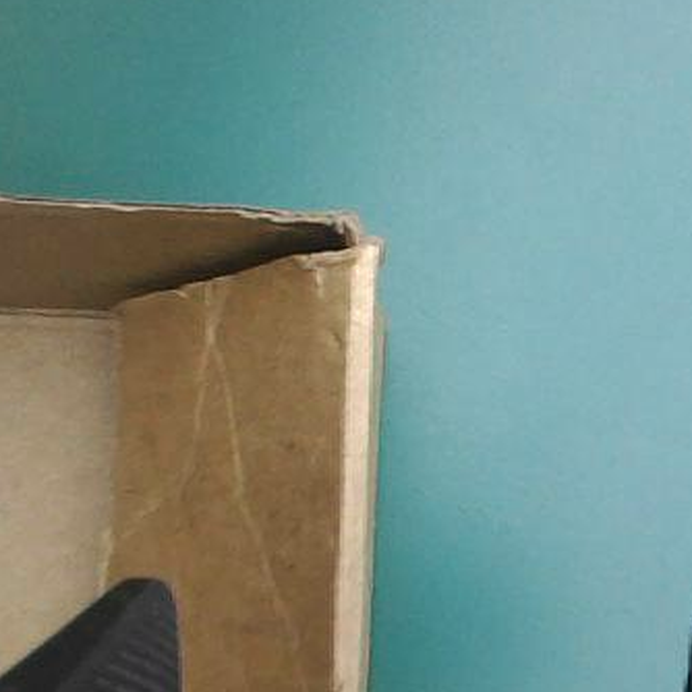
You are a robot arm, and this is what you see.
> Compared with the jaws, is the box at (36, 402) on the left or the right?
left
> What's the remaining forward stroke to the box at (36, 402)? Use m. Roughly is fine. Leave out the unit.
0.17
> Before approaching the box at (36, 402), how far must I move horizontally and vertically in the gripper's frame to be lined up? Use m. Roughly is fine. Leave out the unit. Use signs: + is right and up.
(-0.11, -0.04)
